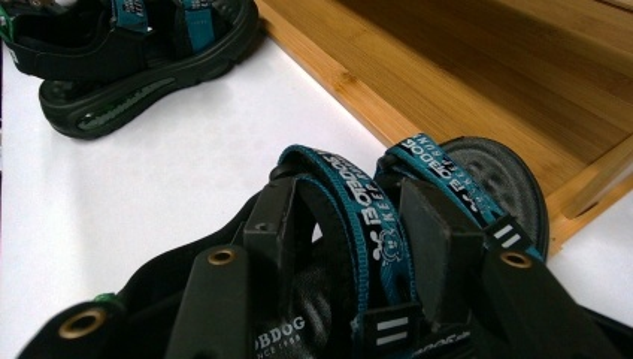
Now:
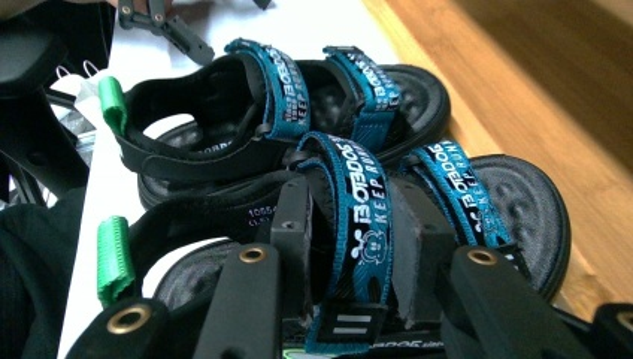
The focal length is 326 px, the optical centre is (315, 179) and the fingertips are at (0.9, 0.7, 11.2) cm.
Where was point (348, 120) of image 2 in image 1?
[182, 21]
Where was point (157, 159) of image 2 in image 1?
[44, 56]
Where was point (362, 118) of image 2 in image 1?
[188, 17]
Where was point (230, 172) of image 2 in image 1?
[106, 69]
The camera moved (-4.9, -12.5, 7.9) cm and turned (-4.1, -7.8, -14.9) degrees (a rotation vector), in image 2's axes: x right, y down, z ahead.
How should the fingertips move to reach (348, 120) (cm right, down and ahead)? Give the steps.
Same point in image 1: (182, 21)
Lens distortion: small
Without the rotation = (182, 21) rotated by (4.1, 7.8, 14.9) degrees = (274, -26)
Shift in y = -26 − 120 = -146 px
Pixels from centre = -26 − 179 = -205 px
Depth = (focal length × move down − pixels from centre × move ahead) ÷ shift = (326 × (-12.5) − (-205) × 7.9) ÷ (-146) = (-4075 − (-1619.5)) ÷ (-146) = -2455.5 ÷ (-146) = 16.8 cm
Right of the camera = (x − centre x) × depth ÷ focal length = (348 − 315) × 16.8 ÷ 326 = 1.7 cm
Down from the camera = (y − centre y) × depth ÷ focal length = (120 − 179) × 16.8 ÷ 326 = -3.0 cm
From the fingertips = (right, down, depth) − fingertips = (1.7, -3.0, 16.8) − (0.9, 0.7, 11.2) = (0.8, -3.7, 5.6) cm
Would the fingertips close on that exact spot? no
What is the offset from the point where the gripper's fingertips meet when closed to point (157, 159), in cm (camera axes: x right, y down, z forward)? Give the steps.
Same point in image 1: (44, 56)
Lens distortion: small
Without the rotation = (44, 56) rotated by (4.1, 7.8, 14.9) degrees = (143, -16)
Shift in y = -16 − 159 = -175 px
Pixels from centre = -16 − 179 = -195 px
Depth = (focal length × move down − pixels from centre × move ahead) ÷ shift = (326 × (-12.5) − (-195) × 7.9) ÷ (-175) = (-4075 − (-1540.5)) ÷ (-175) = -2534.5 ÷ (-175) = 14.5 cm
Right of the camera = (x − centre x) × depth ÷ focal length = (157 − 315) × 14.5 ÷ 326 = -7.0 cm
Down from the camera = (y − centre y) × depth ÷ focal length = (159 − 179) × 14.5 ÷ 326 = -0.9 cm
From the fingertips = (right, down, depth) − fingertips = (-7.0, -0.9, 14.5) − (0.9, 0.7, 11.2) = (-7.9, -1.6, 3.3) cm
Would the fingertips close on that exact spot? no
